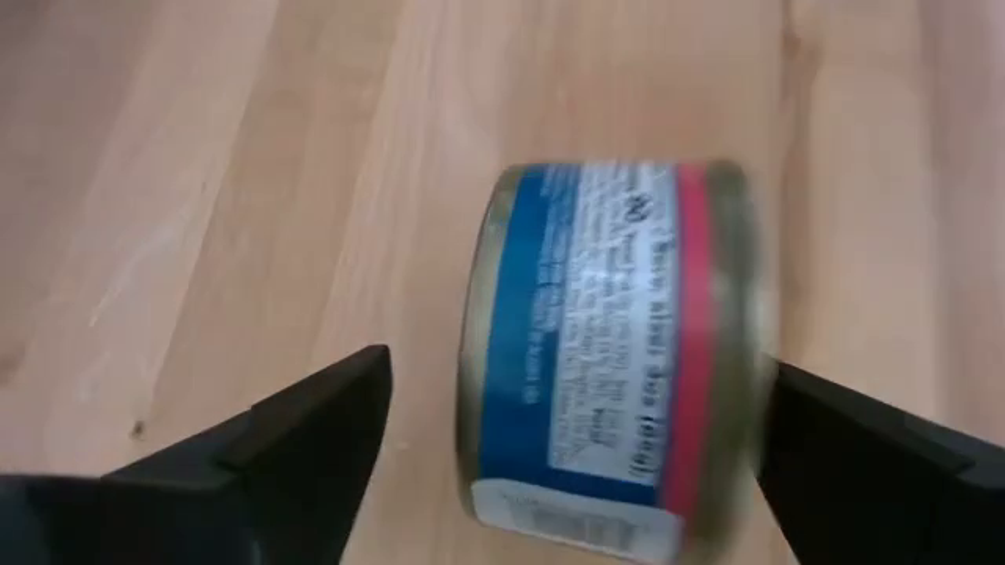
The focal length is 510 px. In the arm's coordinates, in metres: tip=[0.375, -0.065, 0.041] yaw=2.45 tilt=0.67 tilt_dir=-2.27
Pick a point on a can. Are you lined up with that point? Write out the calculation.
Can: pixel (613, 336)
Spot straight below the gripper: (553, 375)
Offset right in the picture ≈ 0.005 m
Offset up in the picture ≈ 0.000 m
Picture right, in the arm's axes = (cos(yaw), sin(yaw)) = (cos(2.45), sin(2.45)) = (-0.770, 0.638)
Picture up, in the arm's axes = (-sin(yaw), cos(yaw)) = (-0.638, -0.770)
Move = offset right × picture right + offset up × picture up = 0.005 × (-0.770, 0.638) + 0.000 × (-0.638, -0.770) = (-0.004, 0.003) m
Goal = tip + move = (0.375, -0.065) + (-0.004, 0.003) = (0.371, -0.062) m
Length of the move = √((-0.004)² + 0.003²) = 0.005 m
Lined up (within 0.02 m)? 0.005 < 0.02, so yes
